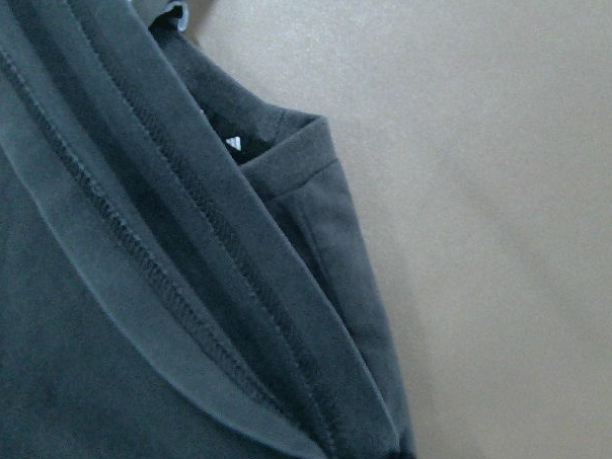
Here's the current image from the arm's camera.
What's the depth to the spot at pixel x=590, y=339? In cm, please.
About 15 centimetres.
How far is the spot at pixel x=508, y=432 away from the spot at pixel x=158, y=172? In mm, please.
Estimated: 145 millimetres.
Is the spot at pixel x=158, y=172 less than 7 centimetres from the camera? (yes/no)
no
